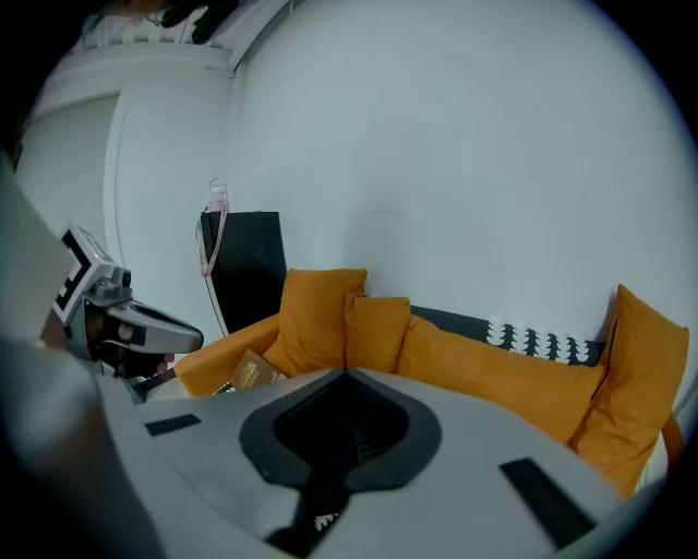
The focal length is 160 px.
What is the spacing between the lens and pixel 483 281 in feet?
1.15

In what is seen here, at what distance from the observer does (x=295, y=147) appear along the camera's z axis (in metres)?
0.61

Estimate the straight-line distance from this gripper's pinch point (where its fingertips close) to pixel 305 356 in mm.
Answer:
448

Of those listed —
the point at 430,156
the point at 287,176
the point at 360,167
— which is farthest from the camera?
the point at 287,176

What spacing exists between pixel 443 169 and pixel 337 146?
1.234ft

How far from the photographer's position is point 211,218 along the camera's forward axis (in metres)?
0.55

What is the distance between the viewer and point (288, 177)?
68.6 centimetres

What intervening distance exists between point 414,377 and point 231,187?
164.6 cm

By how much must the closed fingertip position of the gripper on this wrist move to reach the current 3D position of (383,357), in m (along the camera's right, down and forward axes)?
(0.094, 0.136, 0.285)

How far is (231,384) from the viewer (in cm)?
47.4

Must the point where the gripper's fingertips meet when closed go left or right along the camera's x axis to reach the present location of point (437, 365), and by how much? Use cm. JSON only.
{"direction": "right", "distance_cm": 19.3}

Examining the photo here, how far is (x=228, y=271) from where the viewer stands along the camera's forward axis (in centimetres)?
64.4

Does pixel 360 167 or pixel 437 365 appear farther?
pixel 360 167

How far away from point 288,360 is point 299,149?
0.86 m

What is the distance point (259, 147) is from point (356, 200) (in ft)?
2.79

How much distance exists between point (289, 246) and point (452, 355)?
0.81m

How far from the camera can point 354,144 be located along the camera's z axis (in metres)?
0.45

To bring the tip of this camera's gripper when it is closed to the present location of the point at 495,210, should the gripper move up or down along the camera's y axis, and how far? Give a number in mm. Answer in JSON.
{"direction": "up", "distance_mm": 222}

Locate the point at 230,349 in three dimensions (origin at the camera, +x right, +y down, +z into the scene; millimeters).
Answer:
(-441, 250, 514)

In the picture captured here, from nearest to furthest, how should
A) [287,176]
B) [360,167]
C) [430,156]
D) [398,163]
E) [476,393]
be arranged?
[476,393] < [430,156] < [398,163] < [360,167] < [287,176]

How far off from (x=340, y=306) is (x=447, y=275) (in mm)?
315

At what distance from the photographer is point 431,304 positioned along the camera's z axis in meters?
0.45

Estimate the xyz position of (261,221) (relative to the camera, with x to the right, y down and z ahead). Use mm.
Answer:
(-431, -303, 728)

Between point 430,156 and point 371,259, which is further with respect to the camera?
point 371,259

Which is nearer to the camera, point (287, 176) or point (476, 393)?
point (476, 393)

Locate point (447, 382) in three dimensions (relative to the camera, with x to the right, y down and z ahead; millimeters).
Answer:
(199, 201, 274)

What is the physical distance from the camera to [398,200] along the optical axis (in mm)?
431
